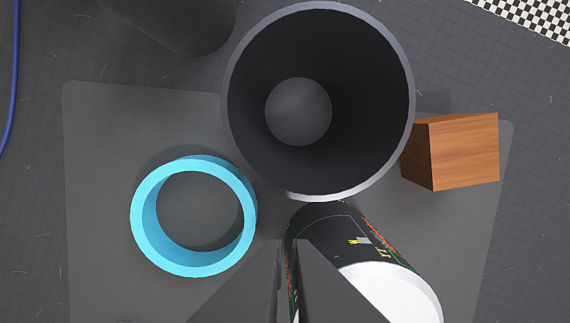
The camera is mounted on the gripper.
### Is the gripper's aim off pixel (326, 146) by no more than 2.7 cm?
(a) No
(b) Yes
(a)

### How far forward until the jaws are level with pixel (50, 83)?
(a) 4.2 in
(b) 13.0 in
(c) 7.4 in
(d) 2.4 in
(a)

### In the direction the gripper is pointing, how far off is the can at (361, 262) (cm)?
1.3 cm.

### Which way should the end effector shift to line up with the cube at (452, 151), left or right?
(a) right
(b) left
(a)

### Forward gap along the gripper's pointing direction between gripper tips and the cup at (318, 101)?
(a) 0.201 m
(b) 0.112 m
(b)

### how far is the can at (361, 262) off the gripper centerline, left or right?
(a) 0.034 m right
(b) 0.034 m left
(a)

